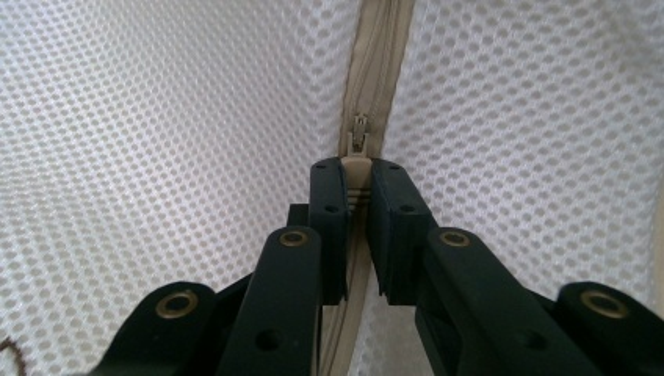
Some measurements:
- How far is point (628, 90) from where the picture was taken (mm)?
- About 108mm
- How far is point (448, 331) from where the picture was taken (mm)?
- About 68mm
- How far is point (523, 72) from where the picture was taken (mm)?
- About 101mm
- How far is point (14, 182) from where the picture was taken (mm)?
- About 144mm
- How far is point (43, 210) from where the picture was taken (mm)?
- About 138mm
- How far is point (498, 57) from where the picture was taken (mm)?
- About 101mm
